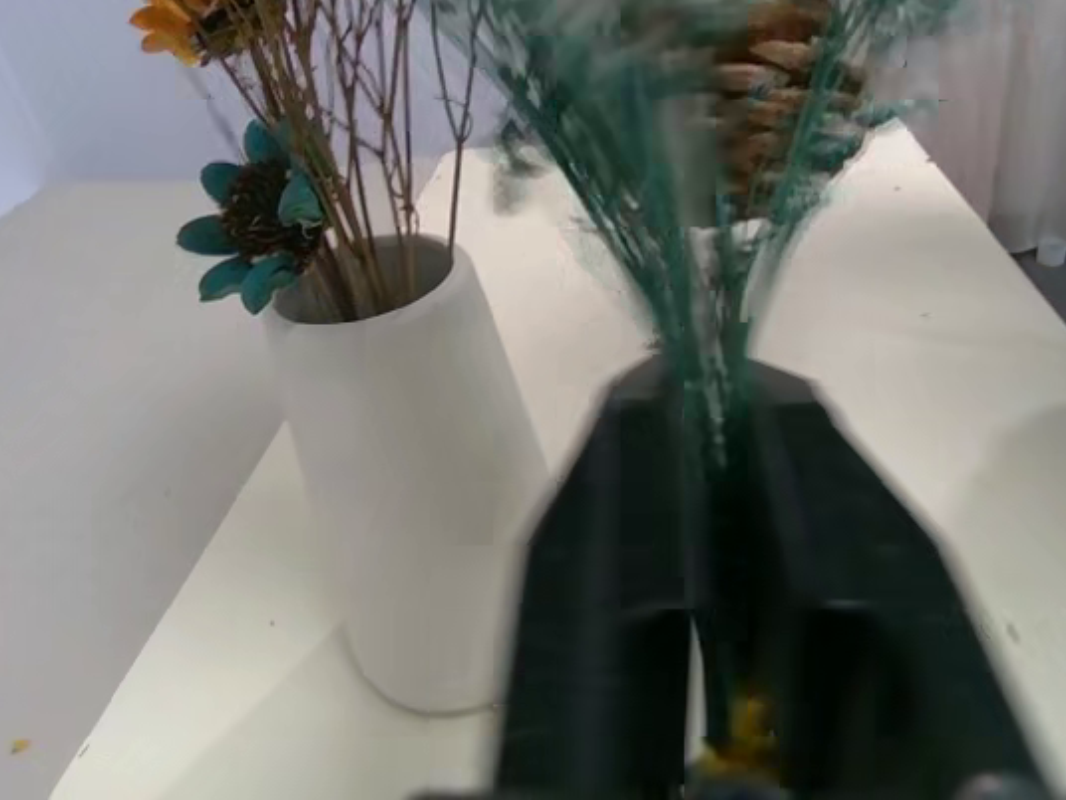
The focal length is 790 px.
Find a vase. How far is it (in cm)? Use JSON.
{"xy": [414, 436], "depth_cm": 20.7}
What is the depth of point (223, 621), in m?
0.292
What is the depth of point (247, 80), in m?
0.185
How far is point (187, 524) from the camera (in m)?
0.338
